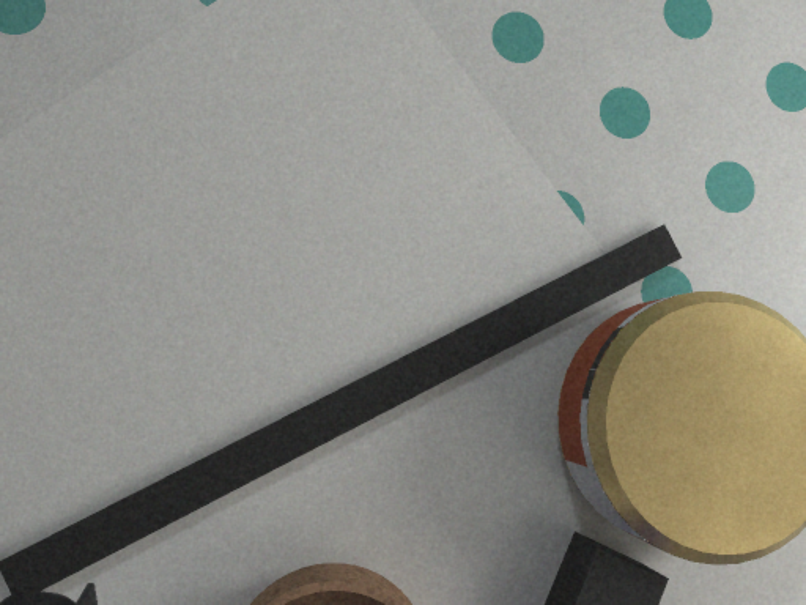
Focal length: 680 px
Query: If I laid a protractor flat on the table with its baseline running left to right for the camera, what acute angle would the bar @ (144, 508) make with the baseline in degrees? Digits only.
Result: 27
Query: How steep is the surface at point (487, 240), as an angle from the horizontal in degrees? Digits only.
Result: 0
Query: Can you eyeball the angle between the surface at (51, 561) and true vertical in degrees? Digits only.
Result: 90
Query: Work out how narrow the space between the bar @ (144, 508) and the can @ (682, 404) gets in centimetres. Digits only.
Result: 0.7
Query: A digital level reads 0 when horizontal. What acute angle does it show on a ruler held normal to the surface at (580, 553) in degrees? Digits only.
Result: 0
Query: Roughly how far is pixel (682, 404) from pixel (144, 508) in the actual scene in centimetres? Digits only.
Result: 17.2
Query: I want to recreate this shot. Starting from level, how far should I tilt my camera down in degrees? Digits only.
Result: 81
